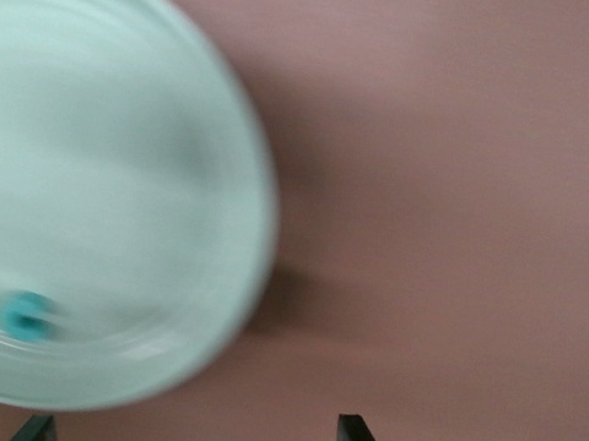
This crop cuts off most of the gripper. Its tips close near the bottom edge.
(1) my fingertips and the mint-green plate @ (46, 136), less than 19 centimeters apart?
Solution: yes
